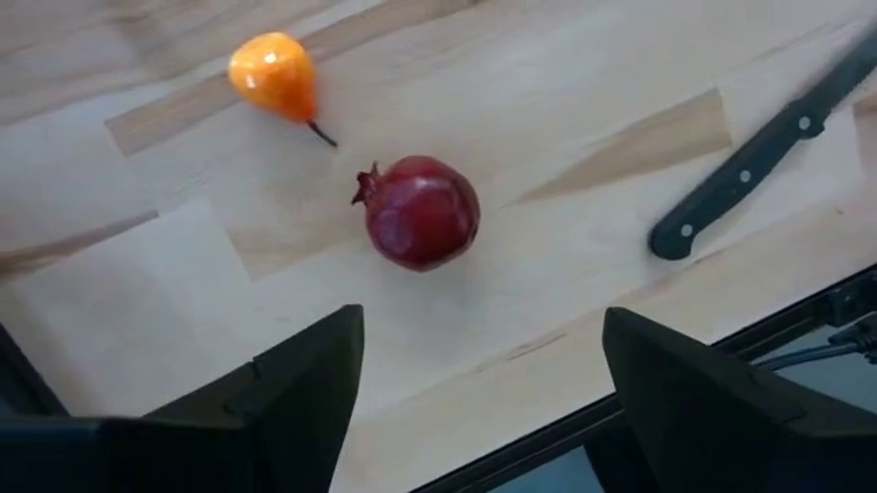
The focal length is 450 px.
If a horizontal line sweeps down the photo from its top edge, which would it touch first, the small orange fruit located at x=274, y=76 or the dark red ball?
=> the small orange fruit
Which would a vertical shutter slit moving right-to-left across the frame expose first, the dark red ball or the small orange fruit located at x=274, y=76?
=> the dark red ball
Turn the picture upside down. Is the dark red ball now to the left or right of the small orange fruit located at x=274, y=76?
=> left
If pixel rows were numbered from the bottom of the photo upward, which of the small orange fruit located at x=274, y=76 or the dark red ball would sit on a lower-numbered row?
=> the dark red ball
